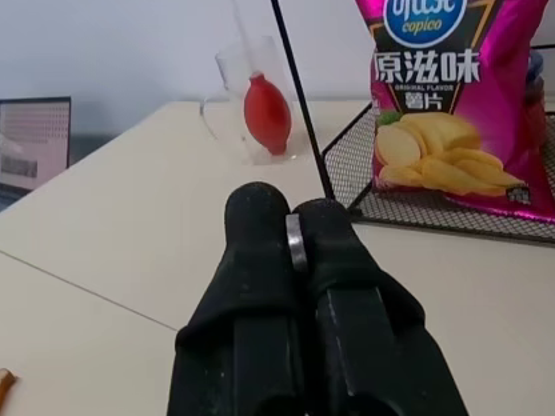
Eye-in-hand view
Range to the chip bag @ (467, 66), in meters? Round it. 0.34 m
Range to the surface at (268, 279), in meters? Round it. 0.07 m
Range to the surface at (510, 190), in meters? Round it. 0.37 m
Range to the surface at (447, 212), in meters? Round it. 0.41 m
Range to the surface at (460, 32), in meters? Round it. 0.33 m
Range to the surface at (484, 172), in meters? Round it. 0.37 m
